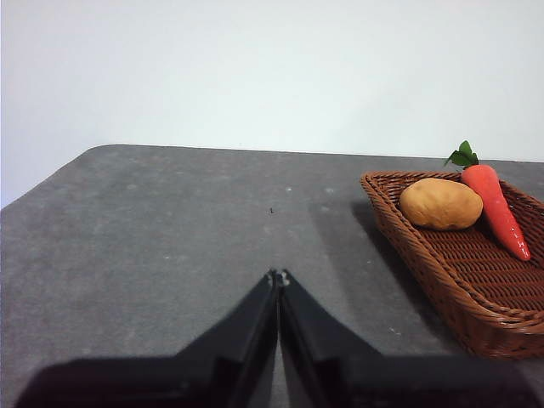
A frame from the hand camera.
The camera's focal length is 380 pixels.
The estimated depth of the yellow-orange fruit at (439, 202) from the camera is 17.5 in.
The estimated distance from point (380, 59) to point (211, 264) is 20.6 in.
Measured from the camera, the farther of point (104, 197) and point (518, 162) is point (518, 162).
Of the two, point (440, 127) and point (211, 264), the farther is point (440, 127).
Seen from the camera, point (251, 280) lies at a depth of 14.8 in.
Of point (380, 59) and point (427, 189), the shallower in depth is point (427, 189).
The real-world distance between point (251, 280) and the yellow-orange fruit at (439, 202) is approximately 9.3 in.
